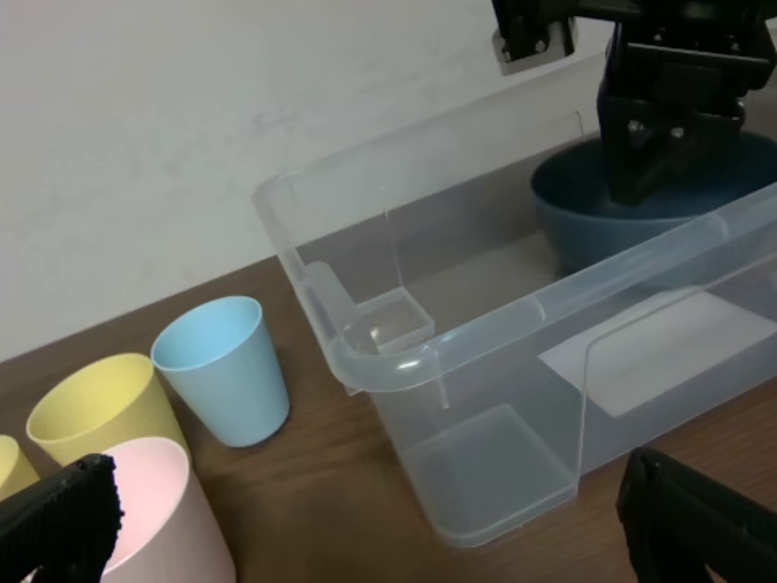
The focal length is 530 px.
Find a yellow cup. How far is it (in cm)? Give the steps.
Pixel: (89, 399)
Edge pixels: (28, 418), (166, 398)
Apparent span = √((166 - 28)² + (418 - 398)²) = 139 px
True span ≈ 8.2 cm
Distance = focal length × true span / apparent span = 530 × 8.2 / 139 = 31.3 cm
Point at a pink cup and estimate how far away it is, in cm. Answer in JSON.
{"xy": [169, 549], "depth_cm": 21.7}
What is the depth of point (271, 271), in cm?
59.0
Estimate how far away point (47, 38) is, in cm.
47.9
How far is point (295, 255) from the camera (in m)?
0.272
